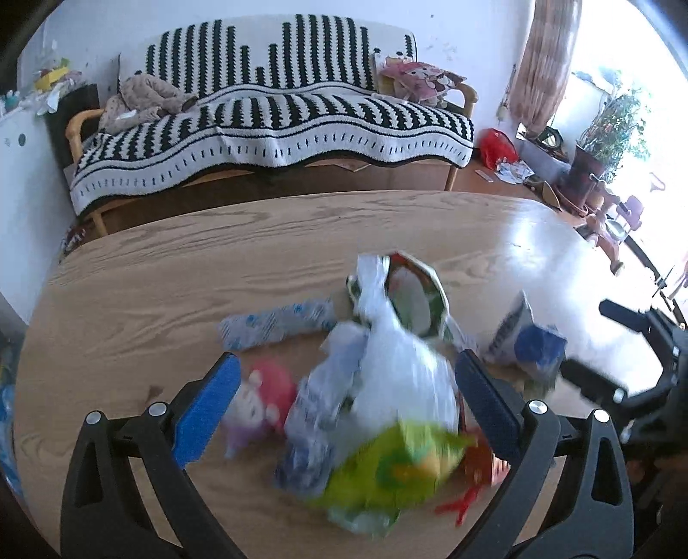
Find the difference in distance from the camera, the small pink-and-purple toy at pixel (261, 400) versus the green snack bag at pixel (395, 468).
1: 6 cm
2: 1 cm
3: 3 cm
1
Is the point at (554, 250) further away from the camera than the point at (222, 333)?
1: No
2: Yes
2
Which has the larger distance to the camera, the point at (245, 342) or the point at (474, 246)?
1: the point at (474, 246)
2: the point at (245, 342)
1
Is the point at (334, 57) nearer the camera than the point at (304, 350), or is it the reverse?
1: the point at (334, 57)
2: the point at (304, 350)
2
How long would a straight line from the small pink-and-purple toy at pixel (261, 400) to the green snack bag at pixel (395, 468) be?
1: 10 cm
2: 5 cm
1
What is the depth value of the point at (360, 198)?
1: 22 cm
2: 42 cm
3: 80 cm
2
